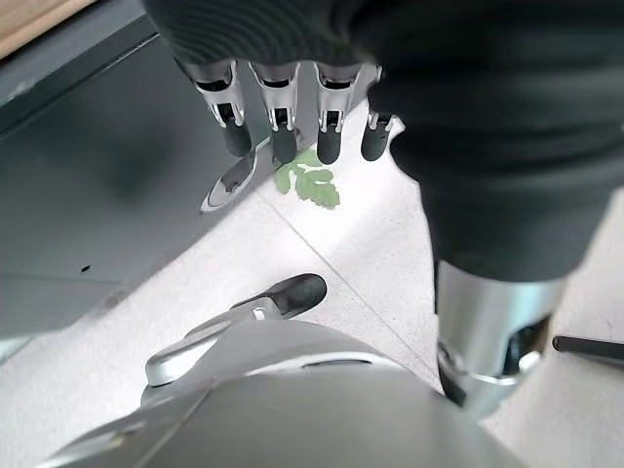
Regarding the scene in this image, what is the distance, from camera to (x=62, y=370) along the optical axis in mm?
506

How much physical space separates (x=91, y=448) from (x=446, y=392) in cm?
11.6

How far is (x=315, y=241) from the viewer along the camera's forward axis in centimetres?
61.1

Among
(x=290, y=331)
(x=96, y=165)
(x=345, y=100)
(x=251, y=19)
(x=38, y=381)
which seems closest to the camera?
(x=251, y=19)

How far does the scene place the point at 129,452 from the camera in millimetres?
89

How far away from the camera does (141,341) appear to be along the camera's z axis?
0.529m

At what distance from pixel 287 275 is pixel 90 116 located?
16.36 inches

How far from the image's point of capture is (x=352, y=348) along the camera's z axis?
132mm

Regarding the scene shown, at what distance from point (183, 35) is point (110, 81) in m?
0.163

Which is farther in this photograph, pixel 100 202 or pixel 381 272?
pixel 381 272

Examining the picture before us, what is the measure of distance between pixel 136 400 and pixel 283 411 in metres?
0.541

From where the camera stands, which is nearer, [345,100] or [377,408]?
[377,408]

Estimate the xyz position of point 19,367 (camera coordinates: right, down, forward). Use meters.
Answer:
(-0.494, 0.192, 0.501)

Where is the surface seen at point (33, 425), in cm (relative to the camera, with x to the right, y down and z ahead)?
(-45.5, 27.8, 48.1)

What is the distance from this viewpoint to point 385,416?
87mm

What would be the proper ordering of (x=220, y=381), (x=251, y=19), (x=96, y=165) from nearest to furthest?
1. (x=251, y=19)
2. (x=220, y=381)
3. (x=96, y=165)

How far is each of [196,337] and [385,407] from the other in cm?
19.8

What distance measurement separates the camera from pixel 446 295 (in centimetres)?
7.5

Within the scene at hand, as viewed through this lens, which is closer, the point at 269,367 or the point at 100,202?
the point at 269,367

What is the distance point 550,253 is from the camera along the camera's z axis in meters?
0.058

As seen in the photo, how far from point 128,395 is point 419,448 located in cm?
57.9

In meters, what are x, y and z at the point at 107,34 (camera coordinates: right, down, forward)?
(-0.119, -0.122, 0.172)

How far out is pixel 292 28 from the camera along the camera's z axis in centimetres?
6.6
